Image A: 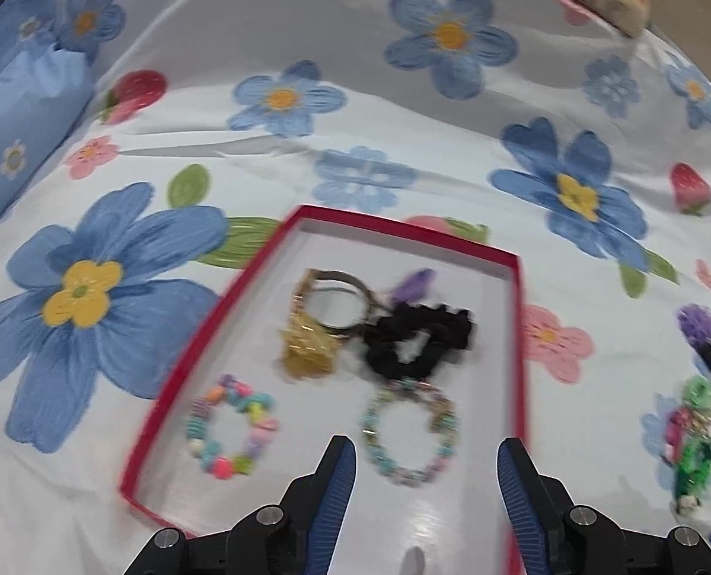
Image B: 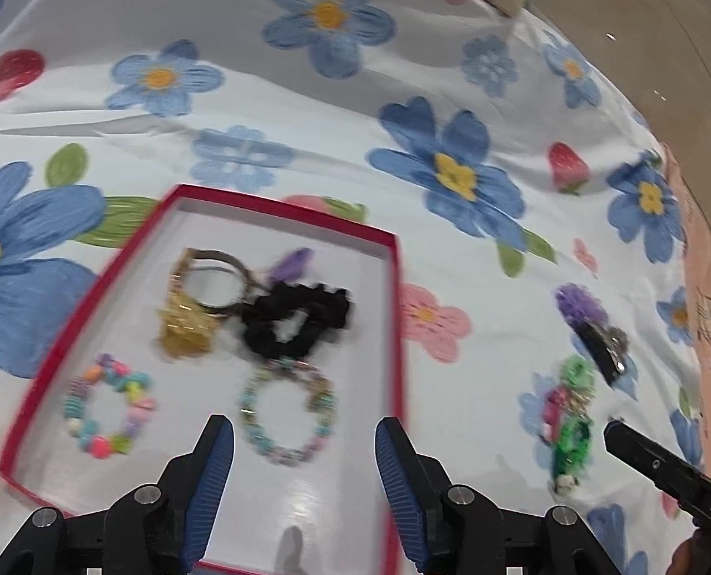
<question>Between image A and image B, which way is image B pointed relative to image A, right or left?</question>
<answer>right</answer>
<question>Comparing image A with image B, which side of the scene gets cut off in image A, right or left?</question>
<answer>right</answer>
